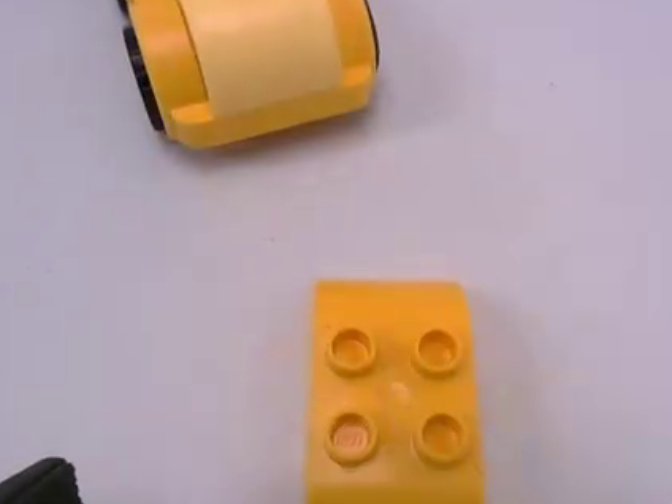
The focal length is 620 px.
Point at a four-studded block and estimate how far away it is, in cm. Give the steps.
Pixel: (397, 435)
Opposite edges: (309, 436), (481, 436)
Size in the image = 481 - 309 = 172 px
Actual size ≈ 3.0 cm
Depth = focal length × actual size / size in the image = 620 × 3.0 / 172 = 10.8 cm
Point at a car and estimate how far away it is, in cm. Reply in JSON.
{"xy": [244, 5], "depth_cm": 13.9}
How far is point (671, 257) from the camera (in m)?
0.158
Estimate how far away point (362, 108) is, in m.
0.176
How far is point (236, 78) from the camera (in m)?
0.141
